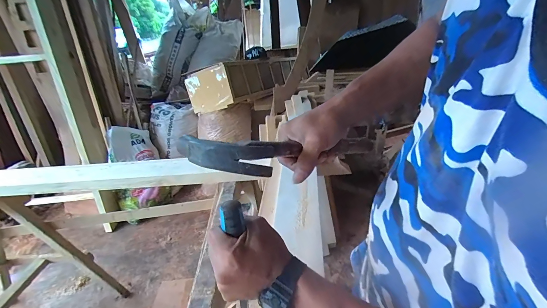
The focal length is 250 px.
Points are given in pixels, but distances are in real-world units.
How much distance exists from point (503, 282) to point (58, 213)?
2.71 m

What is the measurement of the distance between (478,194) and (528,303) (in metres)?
0.07

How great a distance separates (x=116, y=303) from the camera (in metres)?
1.31

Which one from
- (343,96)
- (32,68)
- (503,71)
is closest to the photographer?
(503,71)

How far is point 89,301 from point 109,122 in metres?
1.25

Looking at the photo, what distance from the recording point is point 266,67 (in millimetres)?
1748

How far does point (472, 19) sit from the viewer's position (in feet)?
0.68

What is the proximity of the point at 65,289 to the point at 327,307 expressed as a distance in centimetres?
173.9

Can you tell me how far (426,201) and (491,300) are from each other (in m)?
0.09

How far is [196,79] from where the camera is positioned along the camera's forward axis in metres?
1.53

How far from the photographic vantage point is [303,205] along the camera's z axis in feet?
2.01

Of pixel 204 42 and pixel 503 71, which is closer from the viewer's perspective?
pixel 503 71

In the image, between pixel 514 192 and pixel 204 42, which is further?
pixel 204 42

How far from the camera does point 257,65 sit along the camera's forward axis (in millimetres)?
1672

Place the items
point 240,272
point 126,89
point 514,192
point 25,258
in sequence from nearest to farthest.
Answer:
point 514,192 < point 240,272 < point 25,258 < point 126,89

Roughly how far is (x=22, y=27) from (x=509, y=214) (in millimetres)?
2605

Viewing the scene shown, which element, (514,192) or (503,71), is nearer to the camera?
(514,192)

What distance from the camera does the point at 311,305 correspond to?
278 mm

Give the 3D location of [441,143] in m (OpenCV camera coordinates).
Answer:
(0.152, -0.009, 0.230)

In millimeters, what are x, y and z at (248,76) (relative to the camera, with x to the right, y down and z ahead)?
(-158, -483, 1569)

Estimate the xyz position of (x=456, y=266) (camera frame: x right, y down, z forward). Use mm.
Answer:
(158, 97, 219)

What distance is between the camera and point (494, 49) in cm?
18.0

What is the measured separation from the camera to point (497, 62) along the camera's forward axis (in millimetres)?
176
